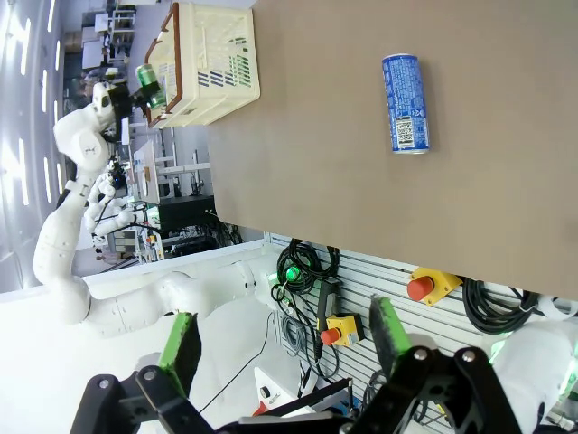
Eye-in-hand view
* **farther from camera (the point at (x=119, y=257) vs the point at (x=125, y=280)):** point at (x=119, y=257)
* **the point at (x=8, y=244) camera depth (meters):** 2.72
* **line length the point at (x=61, y=373) to the point at (x=431, y=327) (meters):** 1.82
